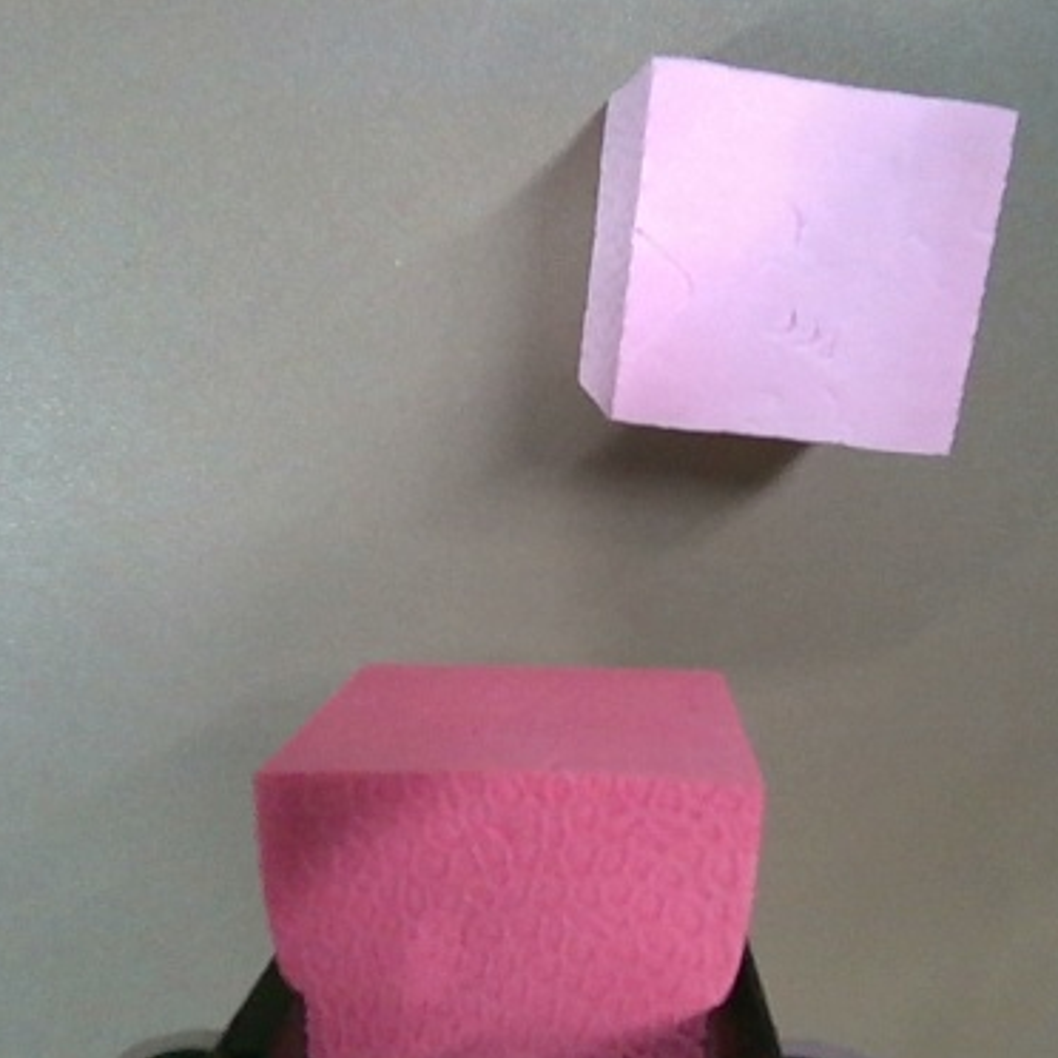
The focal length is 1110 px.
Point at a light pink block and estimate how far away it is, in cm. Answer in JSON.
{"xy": [803, 257], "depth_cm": 18.7}
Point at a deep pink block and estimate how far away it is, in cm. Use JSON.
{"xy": [507, 857], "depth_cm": 12.2}
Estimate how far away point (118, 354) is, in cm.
23.6
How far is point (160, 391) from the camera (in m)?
0.239
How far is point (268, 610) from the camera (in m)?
0.256
